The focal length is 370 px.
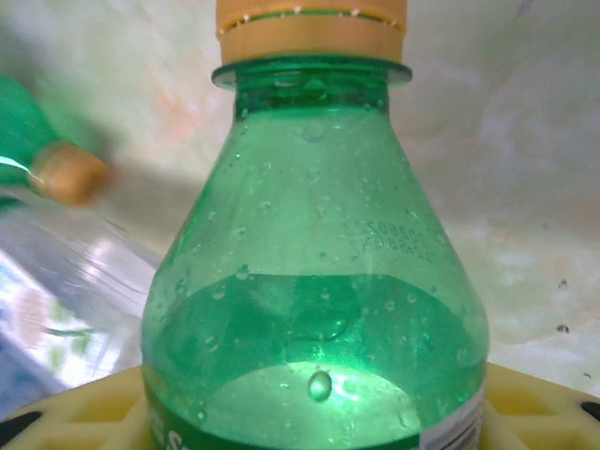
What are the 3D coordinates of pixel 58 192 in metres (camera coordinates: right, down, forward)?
(-0.119, -0.016, 0.177)

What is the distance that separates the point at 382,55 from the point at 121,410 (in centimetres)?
8.2

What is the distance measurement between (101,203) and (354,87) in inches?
7.42

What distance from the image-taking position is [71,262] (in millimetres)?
148

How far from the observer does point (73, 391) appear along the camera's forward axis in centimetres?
7.1

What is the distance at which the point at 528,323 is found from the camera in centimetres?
14.7

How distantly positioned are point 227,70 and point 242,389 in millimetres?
53

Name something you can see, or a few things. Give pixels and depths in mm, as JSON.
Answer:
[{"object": "green bottle", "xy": [314, 281], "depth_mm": 53}]

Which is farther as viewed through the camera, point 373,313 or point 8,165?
point 8,165

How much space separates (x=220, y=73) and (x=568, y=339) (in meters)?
0.161

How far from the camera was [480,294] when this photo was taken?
0.152m

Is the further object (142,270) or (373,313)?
(142,270)

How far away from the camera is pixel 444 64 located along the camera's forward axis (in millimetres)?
147

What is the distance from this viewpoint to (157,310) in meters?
0.062

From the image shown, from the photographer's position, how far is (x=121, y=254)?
0.162 m

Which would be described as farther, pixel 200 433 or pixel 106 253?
pixel 106 253

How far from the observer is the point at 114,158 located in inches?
7.87

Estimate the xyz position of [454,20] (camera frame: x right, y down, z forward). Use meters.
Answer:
(0.061, -0.082, 0.145)
